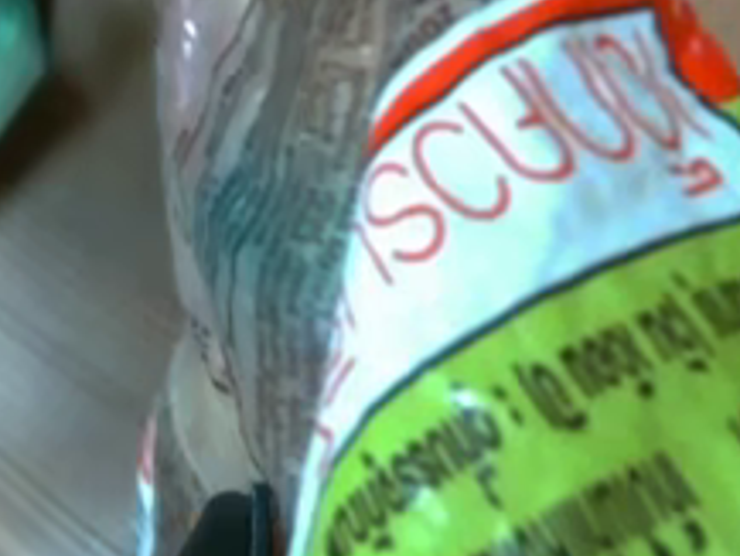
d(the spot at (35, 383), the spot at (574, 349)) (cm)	33.0
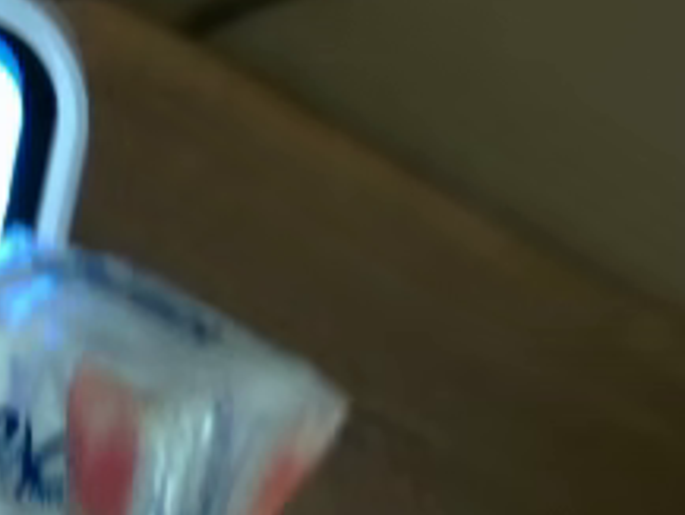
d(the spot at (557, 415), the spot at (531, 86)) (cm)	12.3
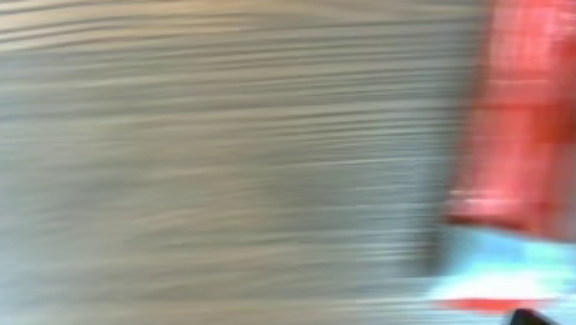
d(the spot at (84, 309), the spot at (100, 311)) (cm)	0.5
